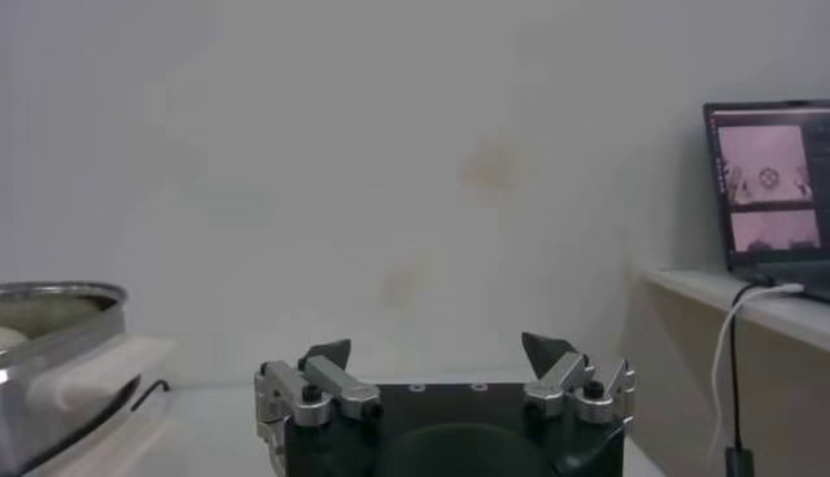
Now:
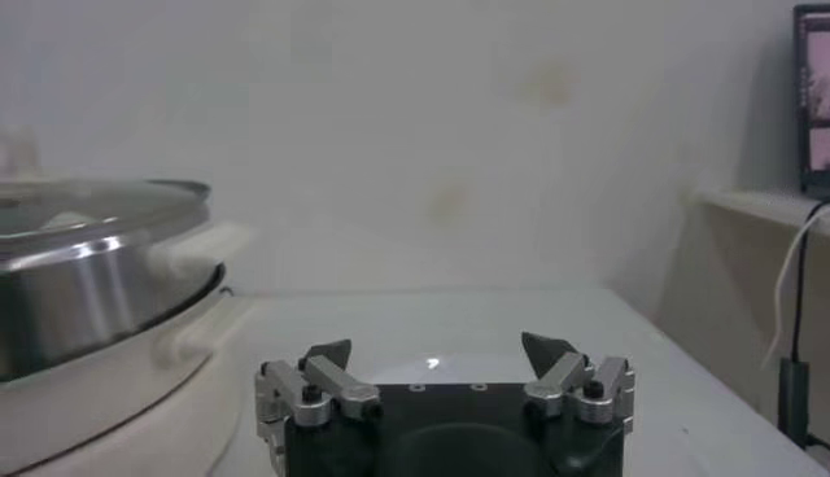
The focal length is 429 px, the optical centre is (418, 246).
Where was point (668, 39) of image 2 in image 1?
[597, 132]
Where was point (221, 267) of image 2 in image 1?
[135, 381]
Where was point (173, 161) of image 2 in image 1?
[112, 249]
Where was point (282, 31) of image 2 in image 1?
[228, 125]
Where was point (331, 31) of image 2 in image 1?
[277, 125]
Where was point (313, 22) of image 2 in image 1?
[259, 117]
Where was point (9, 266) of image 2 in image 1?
out of view
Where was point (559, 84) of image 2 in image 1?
[499, 173]
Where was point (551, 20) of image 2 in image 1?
[488, 115]
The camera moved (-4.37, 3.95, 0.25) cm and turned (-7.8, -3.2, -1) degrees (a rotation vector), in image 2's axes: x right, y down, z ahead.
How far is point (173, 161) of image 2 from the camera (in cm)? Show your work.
In image 1: (112, 249)
Lens distortion: small
With the camera's turn undone = (112, 249) rotated by (7.8, 3.2, 1) degrees = (145, 186)
Parallax in x = 145 - 173 = -28 px
Pixels from centre = 145 - 418 = -273 px
Depth = (focal length * move right - pixels from centre * move ahead) / parallax = (429 * (-4.37) - (-273) * 0.25) / (-28) = (-1874.73 - (-68.25)) / (-28) = -1806.48 / (-28) = 64.5 cm
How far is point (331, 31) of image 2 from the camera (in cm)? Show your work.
In image 1: (277, 125)
Lens distortion: small
With the camera's turn undone = (277, 125) rotated by (7.8, 3.2, 1) degrees = (300, 59)
Parallax in x = 300 - 331 = -31 px
Pixels from centre = 300 - 418 = -118 px
Depth = (focal length * move right - pixels from centre * move ahead) / parallax = (429 * (-4.37) - (-118) * 0.25) / (-31) = (-1874.73 - (-29.5)) / (-31) = -1845.23 / (-31) = 59.5 cm
